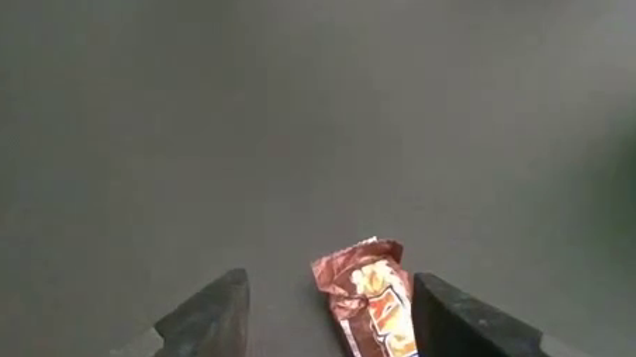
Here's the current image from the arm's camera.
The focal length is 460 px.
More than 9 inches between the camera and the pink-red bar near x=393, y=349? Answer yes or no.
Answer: no
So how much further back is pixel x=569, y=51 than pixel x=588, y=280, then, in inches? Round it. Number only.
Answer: 3
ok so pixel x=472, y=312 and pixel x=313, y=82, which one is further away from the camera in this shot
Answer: pixel x=313, y=82
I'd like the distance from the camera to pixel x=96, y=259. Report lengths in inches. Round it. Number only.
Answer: 8
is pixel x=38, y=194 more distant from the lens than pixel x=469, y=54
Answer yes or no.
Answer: no
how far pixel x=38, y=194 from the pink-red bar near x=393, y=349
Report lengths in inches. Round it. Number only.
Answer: 7
